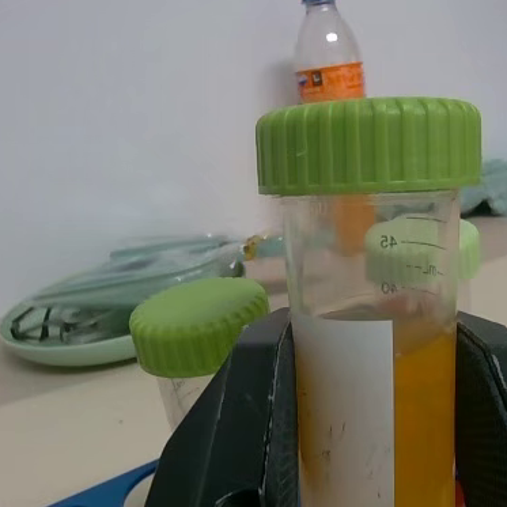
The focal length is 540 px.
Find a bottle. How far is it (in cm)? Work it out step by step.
Position in the image: (329, 74)
Endpoints: (297, 41), (353, 34)
Apparent size = sqrt((353 - 297)^2 + (41 - 34)^2) = 56 px
Real size: about 5.1 cm
Depth = focal length * real size / apparent size = 540 * 5.1 / 56 = 49.2 cm
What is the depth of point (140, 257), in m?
0.46
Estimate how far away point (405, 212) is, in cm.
7.8
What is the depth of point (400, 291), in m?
0.08
